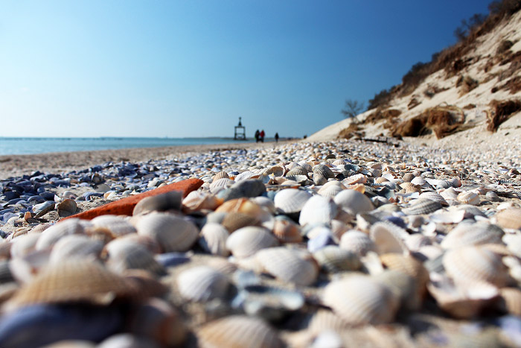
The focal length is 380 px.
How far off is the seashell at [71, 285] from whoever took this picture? Close to 0.11 m.
